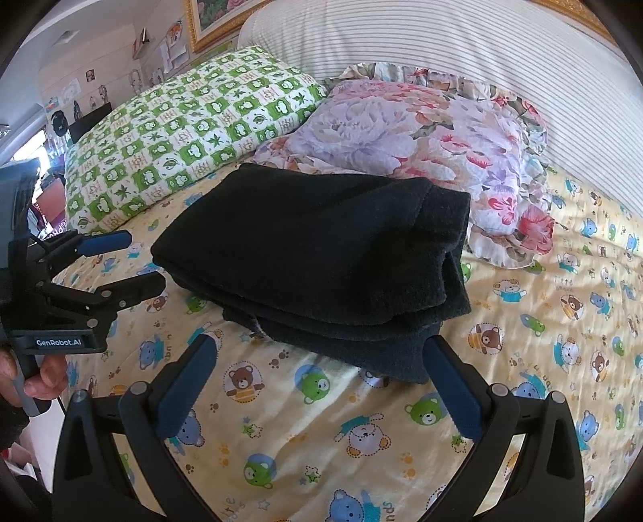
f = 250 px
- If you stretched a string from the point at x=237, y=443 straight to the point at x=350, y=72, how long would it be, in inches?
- approximately 22.7 in
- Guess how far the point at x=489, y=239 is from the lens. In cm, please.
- approximately 21.8 cm
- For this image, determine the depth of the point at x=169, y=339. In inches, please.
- approximately 7.2 in
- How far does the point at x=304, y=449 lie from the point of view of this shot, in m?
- approximately 0.125 m
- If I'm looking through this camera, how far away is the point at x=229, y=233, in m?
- approximately 0.173 m
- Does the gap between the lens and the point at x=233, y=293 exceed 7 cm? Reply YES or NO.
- YES
